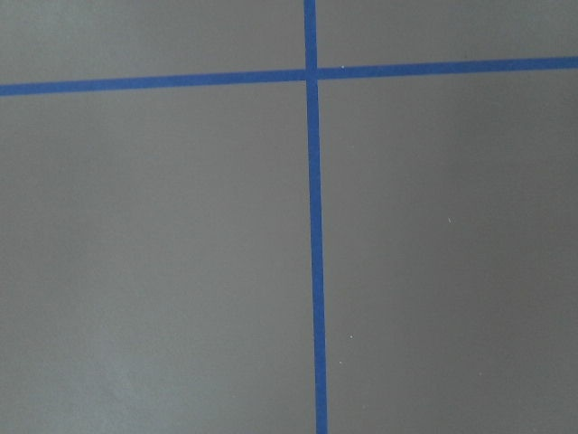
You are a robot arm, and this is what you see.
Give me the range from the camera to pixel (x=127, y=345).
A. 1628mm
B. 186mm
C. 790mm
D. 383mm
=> D.
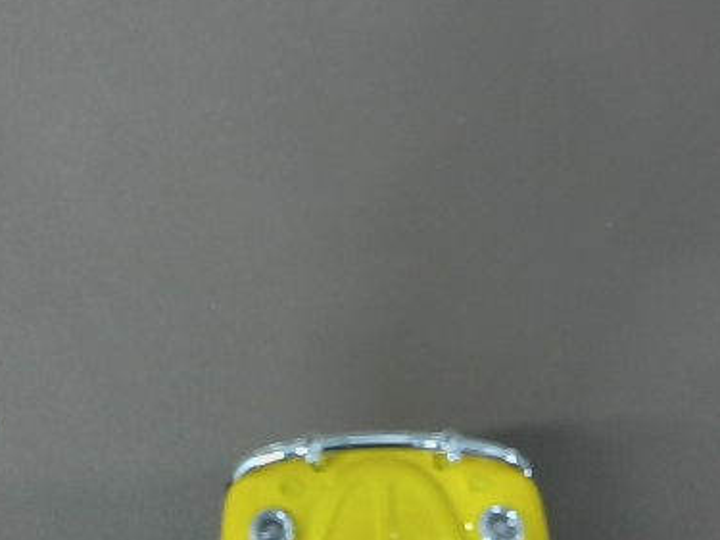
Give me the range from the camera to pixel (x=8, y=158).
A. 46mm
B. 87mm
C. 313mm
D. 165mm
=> D.
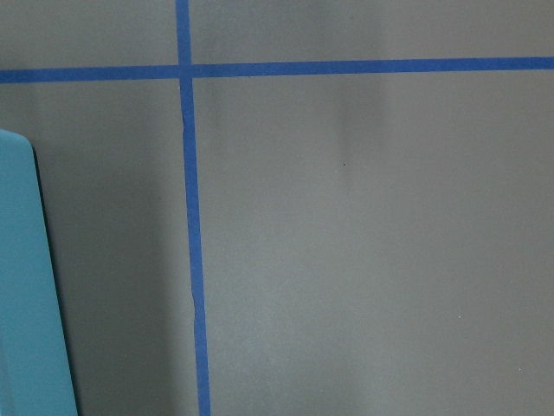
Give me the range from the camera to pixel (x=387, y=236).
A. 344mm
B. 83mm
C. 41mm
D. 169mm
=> A.
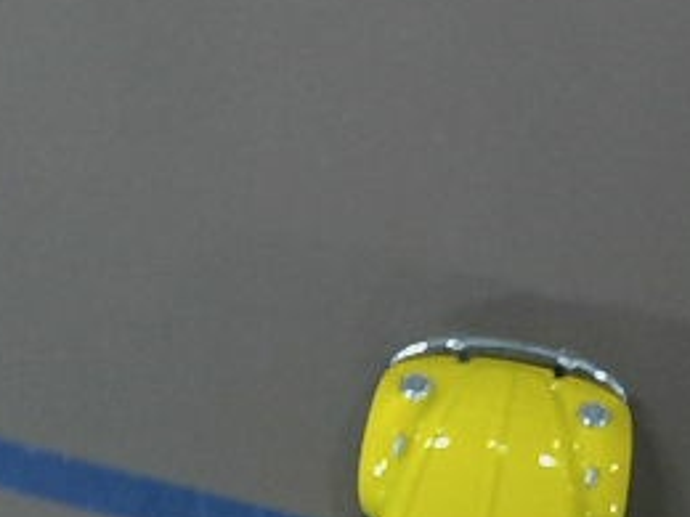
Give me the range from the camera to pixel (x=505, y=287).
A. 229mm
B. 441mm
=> A.
